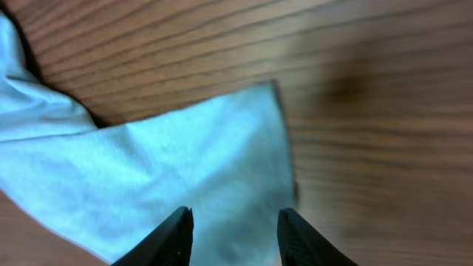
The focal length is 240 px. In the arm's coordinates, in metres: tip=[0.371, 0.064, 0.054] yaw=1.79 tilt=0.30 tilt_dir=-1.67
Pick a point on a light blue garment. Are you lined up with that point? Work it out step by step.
Light blue garment: at (99, 181)
Where the gripper would land: (262, 156)
Gap right in the picture ≈ -0.129 m
Gap up in the picture ≈ -0.037 m
Picture right, in the arm's axes = (cos(yaw), sin(yaw)) = (cos(1.79), sin(1.79)) = (-0.217, 0.976)
Picture up, in the arm's axes = (-sin(yaw), cos(yaw)) = (-0.976, -0.217)
Move = gap right × picture right + gap up × picture up = -0.129 × (-0.217, 0.976) + (-0.037) × (-0.976, -0.217) = (0.064, -0.118) m
New position = tip + move = (0.371, 0.064) + (0.064, -0.118) = (0.435, -0.054) m
Length of the move = √(0.064² + (-0.118)²) = 0.134 m
Lined up (within 0.02 m)? 0.134 ≥ 0.02, so no
